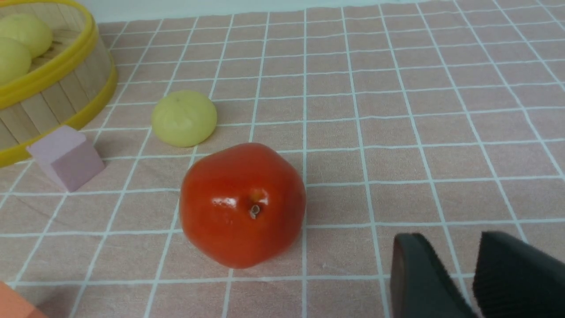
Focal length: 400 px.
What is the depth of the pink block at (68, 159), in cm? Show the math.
Real span ≈ 4.7 cm
Endpoints: (49, 133), (86, 182)
Apparent span = √((86 − 49)² + (182 − 133)²) = 61 px
Distance from the camera = focal length × real span ÷ apparent span = 400 × 4.7 ÷ 61 = 30.8 cm
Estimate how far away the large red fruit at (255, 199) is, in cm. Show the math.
Real span ≈ 7.7 cm
Endpoints: (183, 231), (301, 180)
Apparent span = √((301 − 183)² + (231 − 180)²) = 129 px
Distance from the camera = focal length × real span ÷ apparent span = 400 × 7.7 ÷ 129 = 23.9 cm
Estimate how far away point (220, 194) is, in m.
0.220
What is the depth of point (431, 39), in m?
0.459
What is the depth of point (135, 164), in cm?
34.7
